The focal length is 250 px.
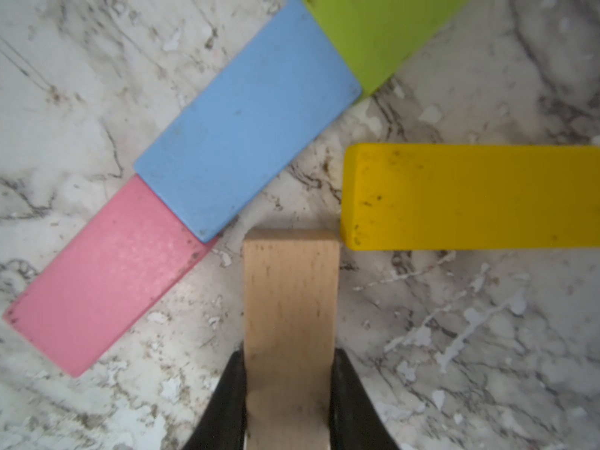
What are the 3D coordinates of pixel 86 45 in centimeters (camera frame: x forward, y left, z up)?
(7.0, 6.4, 5.0)

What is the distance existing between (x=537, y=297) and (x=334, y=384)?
89 millimetres

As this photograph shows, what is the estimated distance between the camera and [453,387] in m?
0.111

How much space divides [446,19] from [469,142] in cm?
3.9

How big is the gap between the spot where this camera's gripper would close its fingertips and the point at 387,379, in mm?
44

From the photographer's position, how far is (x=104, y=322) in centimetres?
7.3

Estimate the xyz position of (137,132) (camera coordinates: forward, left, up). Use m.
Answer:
(0.077, 0.052, 0.028)

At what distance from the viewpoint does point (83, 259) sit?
6.8 centimetres

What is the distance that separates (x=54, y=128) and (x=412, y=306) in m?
0.137

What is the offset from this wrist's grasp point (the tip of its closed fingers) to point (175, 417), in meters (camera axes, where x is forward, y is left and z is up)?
(0.003, 0.044, -0.023)

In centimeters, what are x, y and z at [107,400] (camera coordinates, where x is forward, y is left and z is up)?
(9.4, 7.6, -6.4)

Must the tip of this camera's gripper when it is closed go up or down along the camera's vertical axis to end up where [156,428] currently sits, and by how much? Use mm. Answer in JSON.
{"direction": "down", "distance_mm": 27}

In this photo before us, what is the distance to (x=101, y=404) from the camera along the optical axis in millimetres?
94

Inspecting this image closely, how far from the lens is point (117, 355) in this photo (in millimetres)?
91

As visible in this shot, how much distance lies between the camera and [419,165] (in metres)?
0.076

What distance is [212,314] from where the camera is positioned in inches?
3.63

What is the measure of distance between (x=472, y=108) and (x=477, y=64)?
0.041ft

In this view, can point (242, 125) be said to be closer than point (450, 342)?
Yes

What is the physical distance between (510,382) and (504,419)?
0.018 m

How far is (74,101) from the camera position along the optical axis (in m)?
0.073

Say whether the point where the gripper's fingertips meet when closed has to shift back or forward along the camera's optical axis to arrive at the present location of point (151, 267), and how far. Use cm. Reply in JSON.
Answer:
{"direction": "back", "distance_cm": 2.4}

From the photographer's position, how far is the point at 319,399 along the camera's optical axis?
82mm

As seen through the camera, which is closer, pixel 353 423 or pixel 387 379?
pixel 353 423
